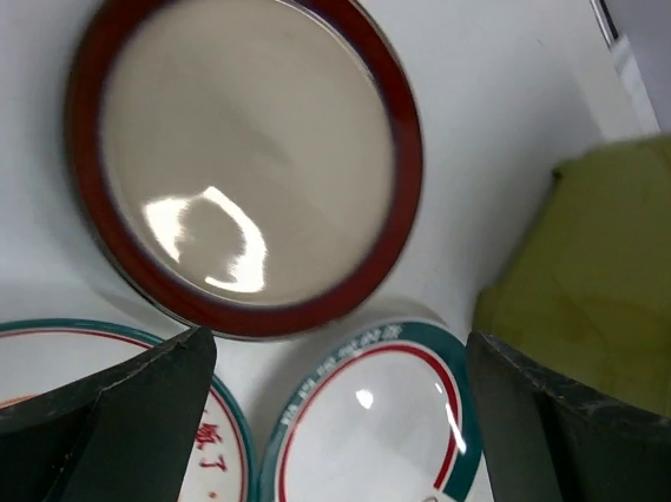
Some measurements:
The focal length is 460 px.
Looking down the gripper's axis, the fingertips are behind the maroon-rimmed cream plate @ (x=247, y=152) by 14.0 cm.
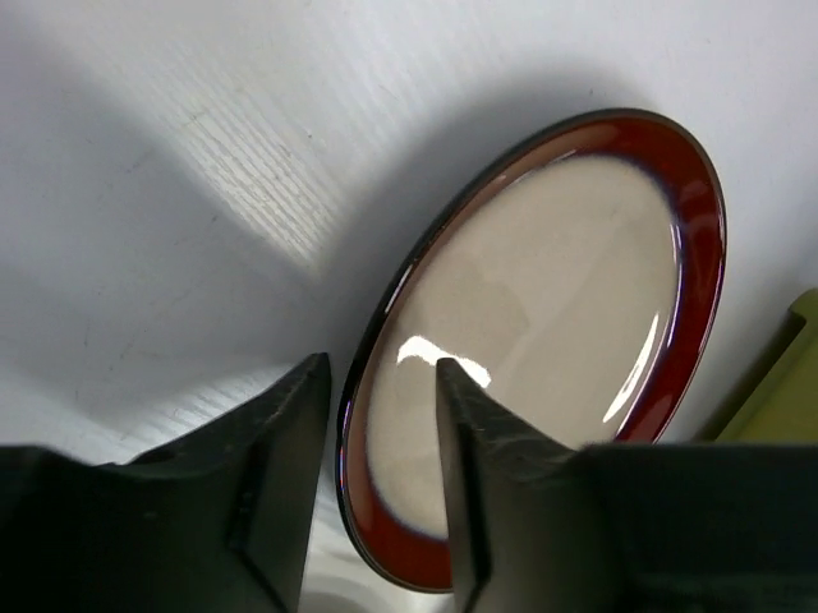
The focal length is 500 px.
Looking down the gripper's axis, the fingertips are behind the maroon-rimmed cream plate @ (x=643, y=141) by 7.5 cm.
